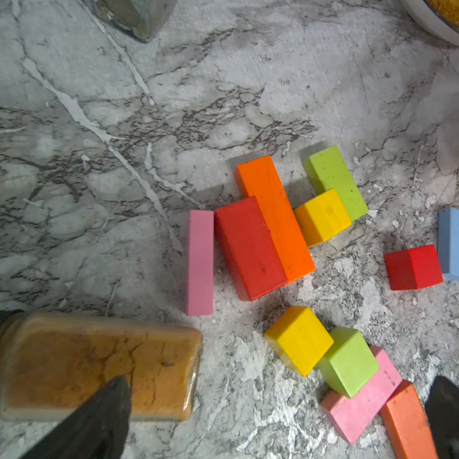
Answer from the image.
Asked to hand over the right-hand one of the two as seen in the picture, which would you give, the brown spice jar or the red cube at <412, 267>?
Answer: the red cube
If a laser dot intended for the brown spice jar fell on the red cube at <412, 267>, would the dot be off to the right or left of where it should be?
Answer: right
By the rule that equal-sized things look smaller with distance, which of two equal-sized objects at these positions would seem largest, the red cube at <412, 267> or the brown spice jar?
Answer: the brown spice jar
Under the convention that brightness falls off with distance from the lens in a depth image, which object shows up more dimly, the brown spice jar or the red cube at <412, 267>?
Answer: the red cube
